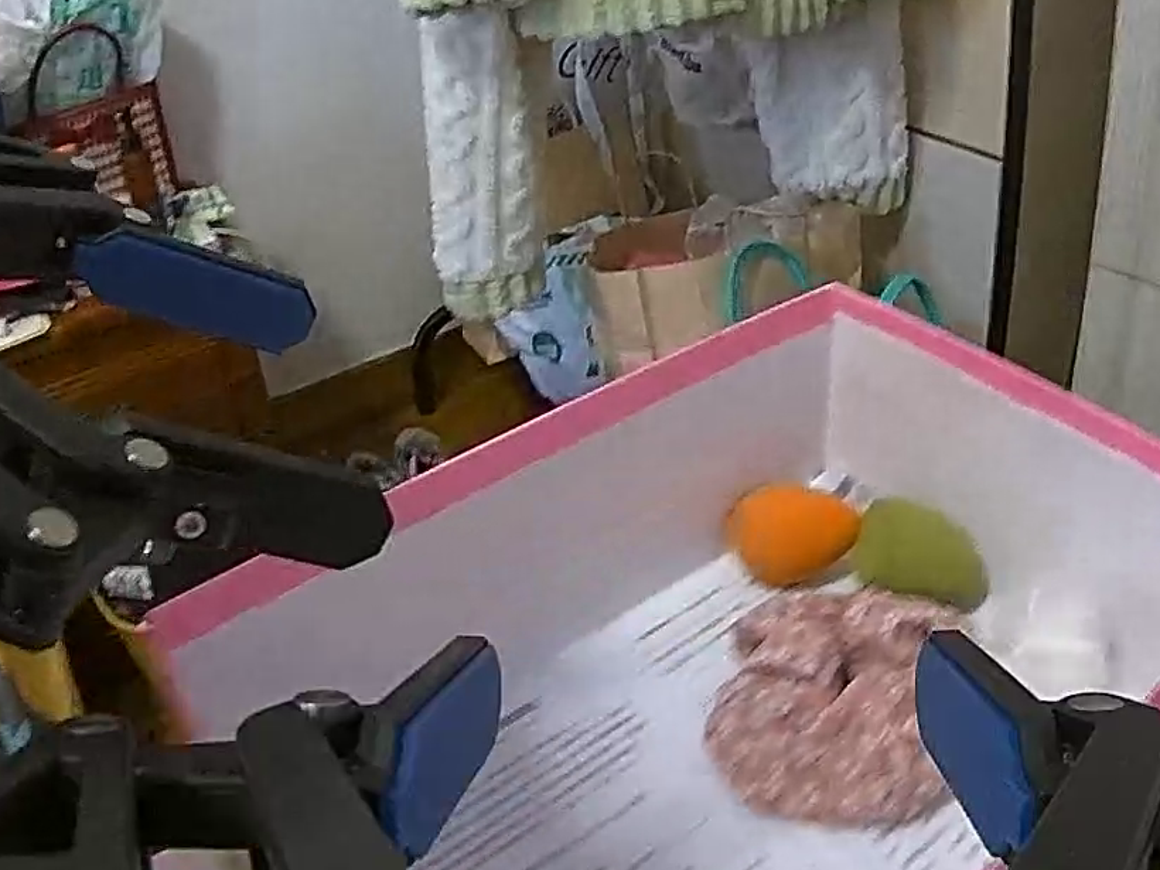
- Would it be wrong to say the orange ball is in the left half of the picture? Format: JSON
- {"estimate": "yes"}
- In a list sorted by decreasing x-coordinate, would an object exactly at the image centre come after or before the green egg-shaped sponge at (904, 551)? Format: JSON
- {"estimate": "after"}
